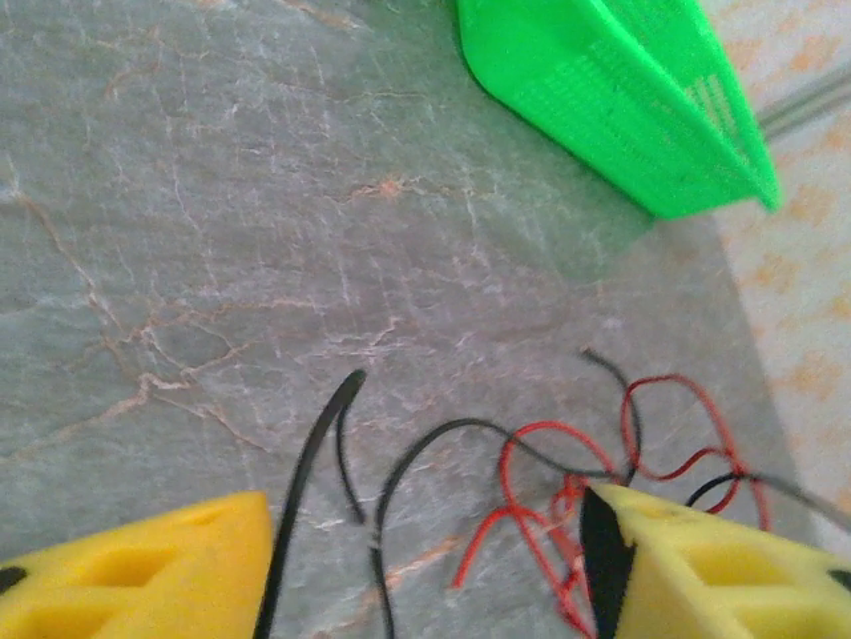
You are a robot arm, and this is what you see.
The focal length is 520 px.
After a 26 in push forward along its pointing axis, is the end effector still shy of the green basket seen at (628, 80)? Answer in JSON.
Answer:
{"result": false}
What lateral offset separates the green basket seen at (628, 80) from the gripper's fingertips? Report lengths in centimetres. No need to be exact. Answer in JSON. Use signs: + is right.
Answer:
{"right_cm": 12}
